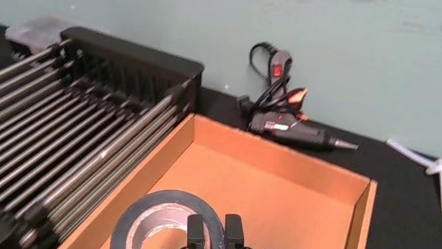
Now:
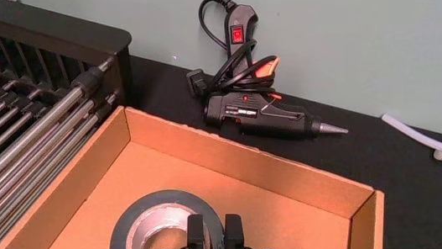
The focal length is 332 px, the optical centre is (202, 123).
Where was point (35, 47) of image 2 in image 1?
[135, 70]
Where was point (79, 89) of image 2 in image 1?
[170, 96]
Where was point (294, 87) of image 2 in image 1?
[318, 114]
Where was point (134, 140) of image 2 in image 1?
[196, 141]
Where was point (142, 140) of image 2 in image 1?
[202, 141]
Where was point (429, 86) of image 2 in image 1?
[421, 117]
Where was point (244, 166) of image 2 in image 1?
[276, 162]
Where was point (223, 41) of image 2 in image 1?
[266, 75]
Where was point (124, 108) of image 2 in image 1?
[194, 116]
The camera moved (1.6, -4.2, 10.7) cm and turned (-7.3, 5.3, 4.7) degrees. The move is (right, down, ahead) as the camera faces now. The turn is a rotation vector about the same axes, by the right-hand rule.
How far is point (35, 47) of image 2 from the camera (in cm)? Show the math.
In image 1: (135, 70)
Lens distortion: small
With the camera's turn undone = (135, 70) rotated by (7.3, -5.3, -4.7) degrees = (94, 31)
Parallax in x = 94 - 35 = 59 px
Pixels from centre = 94 - 202 = -108 px
Depth = (focal length · move right - pixels from centre · move ahead) / parallax = (332 · 1.6 - (-108) · 10.7) / 59 = (531.2 - (-1155.6)) / 59 = 1686.8 / 59 = 28.6 cm
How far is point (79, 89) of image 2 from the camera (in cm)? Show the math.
In image 1: (170, 96)
Lens distortion: small
With the camera's turn undone = (170, 96) rotated by (7.3, -5.3, -4.7) degrees = (134, 56)
Parallax in x = 134 - 79 = 55 px
Pixels from centre = 134 - 202 = -68 px
Depth = (focal length · move right - pixels from centre · move ahead) / parallax = (332 · 1.6 - (-68) · 10.7) / 55 = (531.2 - (-727.6)) / 55 = 1258.8 / 55 = 22.9 cm
